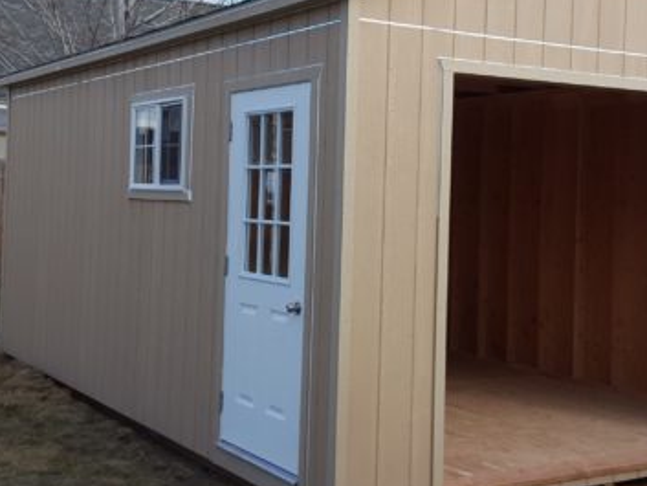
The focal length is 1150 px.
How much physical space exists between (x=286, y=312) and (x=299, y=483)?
2.69 ft

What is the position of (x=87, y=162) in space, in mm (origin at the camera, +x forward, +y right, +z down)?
(8450, -1748, -597)

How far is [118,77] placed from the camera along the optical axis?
786cm

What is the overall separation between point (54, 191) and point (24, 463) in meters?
3.02

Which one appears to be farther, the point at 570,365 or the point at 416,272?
the point at 570,365

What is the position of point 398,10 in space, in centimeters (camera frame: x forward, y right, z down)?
(541, 36, -110)

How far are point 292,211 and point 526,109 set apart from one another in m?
4.22

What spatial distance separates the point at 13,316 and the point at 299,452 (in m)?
5.19

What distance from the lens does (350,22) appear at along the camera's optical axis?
5210 mm

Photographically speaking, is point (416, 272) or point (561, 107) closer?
point (416, 272)

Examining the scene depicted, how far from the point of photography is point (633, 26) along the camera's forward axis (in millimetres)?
6263

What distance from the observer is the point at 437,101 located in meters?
5.57

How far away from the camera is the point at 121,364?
7702 millimetres

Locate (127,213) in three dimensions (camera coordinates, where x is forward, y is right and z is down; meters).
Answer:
(7.66, -1.31, -0.20)

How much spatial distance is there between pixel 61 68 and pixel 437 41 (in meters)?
4.11

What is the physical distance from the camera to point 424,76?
5.53 meters

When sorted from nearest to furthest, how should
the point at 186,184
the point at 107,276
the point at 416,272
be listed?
the point at 416,272
the point at 186,184
the point at 107,276

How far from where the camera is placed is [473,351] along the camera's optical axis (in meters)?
10.1

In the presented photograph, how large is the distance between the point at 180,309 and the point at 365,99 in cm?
215

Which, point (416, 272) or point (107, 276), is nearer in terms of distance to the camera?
point (416, 272)

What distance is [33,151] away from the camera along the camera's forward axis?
9679 millimetres

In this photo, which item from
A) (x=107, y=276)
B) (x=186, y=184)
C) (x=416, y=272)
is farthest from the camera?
(x=107, y=276)

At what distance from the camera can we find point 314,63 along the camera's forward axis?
17.9ft
